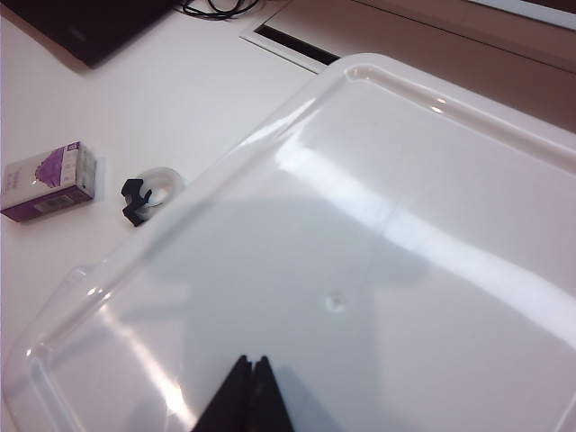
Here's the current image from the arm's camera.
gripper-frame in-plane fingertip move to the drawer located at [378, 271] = 6 cm right, then 9 cm down
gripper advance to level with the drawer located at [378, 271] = 15 cm
